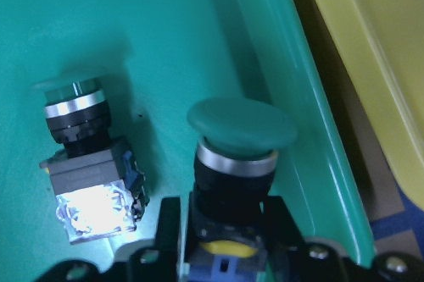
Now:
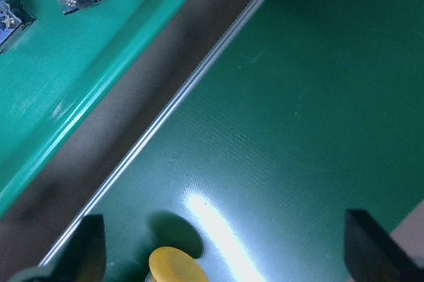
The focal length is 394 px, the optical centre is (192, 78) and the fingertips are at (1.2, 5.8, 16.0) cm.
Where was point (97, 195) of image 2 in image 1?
out of view
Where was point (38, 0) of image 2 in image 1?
[163, 178]
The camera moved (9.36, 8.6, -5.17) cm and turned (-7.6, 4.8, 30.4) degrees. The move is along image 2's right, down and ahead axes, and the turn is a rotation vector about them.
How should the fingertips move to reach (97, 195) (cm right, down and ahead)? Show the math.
In image 1: out of view, so can't triangulate
Estimated depth ~ 22.8 cm
Right of the camera = (x - centre x) * depth / focal length = (97 - 192) * 22.8 / 394 = -5.5 cm
Down from the camera = (y - centre y) * depth / focal length = (195 - 78) * 22.8 / 394 = 6.8 cm
From the fingertips = (right, down, depth) - fingertips = (-5.5, 6.8, 22.8) - (1.2, 5.8, 16.0) = (-6.7, 1.0, 6.8) cm
Between the fingers? no
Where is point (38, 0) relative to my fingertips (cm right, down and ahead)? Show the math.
In image 1: (163, 178)
Lens distortion: small
Without the rotation = (163, 178) rotated by (7.6, -4.8, -30.4) degrees = (172, 136)
Disparity in y = 136 - 0 = 136 px
Pixels from centre = 136 - 78 = 58 px
Depth = (focal length * move down - pixels from centre * move ahead) / disparity = (394 * 8.6 - 58 * (-5.17)) / 136 = (3388.4 - (-299.86)) / 136 = 3688.26 / 136 = 27.1 cm
Right of the camera = (x - centre x) * depth / focal length = (38 - 192) * 27.1 / 394 = -10.6 cm
Down from the camera = (y - centre y) * depth / focal length = (0 - 78) * 27.1 / 394 = -5.4 cm
From the fingertips = (right, down, depth) - fingertips = (-10.6, -5.4, 27.1) - (1.2, 5.8, 16.0) = (-11.8, -11.2, 11.1) cm
Between the fingers? no
